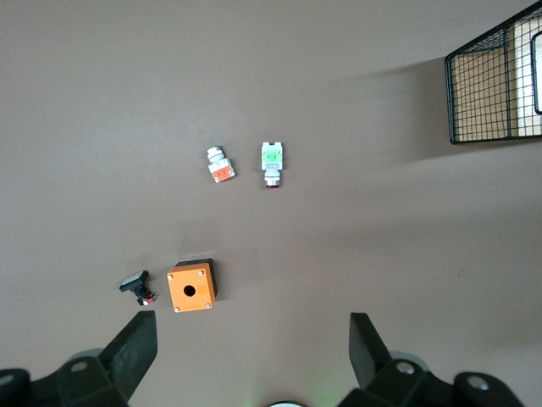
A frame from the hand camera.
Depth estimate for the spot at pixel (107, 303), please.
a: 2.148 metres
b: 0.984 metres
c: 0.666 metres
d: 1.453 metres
c
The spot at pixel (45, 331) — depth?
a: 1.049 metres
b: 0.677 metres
b
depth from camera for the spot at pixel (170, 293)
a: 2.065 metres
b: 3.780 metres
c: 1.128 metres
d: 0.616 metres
d
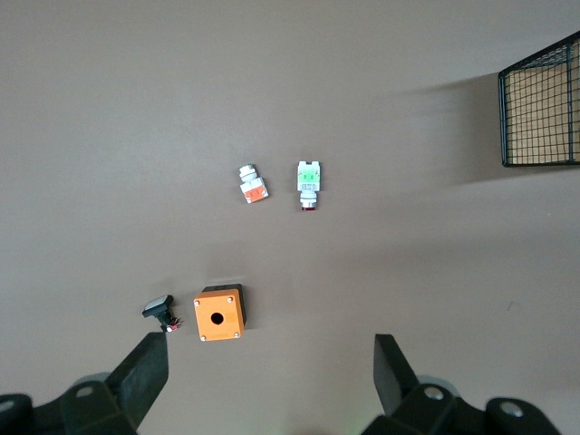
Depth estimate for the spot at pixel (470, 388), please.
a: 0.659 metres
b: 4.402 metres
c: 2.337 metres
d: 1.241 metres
a
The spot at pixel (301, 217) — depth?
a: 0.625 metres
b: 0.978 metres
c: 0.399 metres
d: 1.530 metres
a
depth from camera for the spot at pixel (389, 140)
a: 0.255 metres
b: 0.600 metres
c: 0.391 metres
b
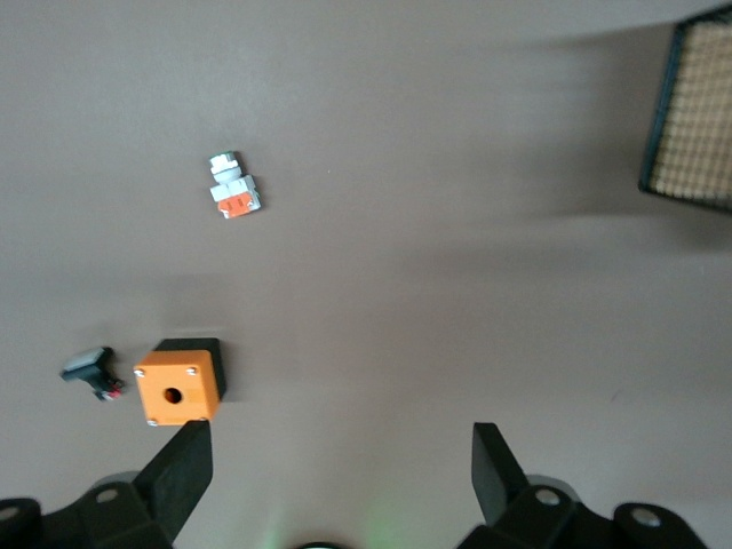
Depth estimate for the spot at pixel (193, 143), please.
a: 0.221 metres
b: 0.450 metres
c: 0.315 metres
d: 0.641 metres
b
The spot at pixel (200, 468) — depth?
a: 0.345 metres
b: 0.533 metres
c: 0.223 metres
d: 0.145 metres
d
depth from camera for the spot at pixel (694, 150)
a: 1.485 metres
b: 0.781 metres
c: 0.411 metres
c
